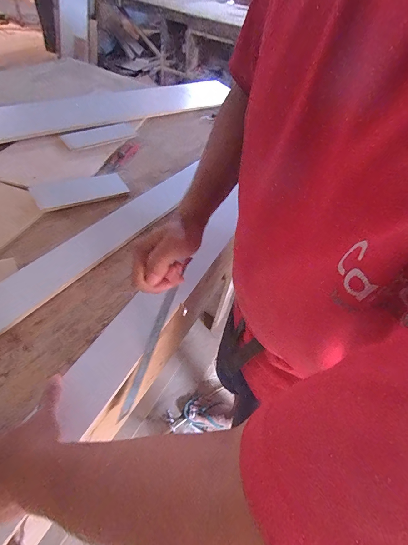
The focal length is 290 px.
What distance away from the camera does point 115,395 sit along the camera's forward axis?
0.424 metres

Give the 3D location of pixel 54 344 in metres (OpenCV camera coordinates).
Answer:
(-0.244, 0.118, 0.466)

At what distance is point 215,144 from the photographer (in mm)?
413

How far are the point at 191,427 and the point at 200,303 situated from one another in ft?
2.046

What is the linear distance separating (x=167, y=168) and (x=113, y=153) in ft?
0.521

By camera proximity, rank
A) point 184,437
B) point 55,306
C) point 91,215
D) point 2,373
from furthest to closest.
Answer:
1. point 91,215
2. point 55,306
3. point 2,373
4. point 184,437

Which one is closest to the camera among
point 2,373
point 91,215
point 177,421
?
point 2,373

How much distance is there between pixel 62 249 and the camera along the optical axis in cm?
57.3

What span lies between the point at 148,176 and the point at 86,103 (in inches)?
23.41

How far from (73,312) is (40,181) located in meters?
0.392

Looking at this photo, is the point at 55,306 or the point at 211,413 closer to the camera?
the point at 55,306

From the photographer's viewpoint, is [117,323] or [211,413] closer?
[117,323]

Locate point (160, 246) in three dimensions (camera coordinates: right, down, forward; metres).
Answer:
(-0.053, -0.032, 0.348)

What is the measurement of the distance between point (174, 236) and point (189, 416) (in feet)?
3.213

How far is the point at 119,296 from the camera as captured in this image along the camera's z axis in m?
0.537

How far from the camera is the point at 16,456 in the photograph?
34.3cm

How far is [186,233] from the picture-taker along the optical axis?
0.365 m

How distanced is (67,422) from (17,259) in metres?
0.324

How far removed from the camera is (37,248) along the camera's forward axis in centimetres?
56.9

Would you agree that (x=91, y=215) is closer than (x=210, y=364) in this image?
Yes

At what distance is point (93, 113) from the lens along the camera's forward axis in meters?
1.157

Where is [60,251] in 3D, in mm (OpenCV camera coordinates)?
(-287, -41, 570)

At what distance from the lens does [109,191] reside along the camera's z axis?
0.717m
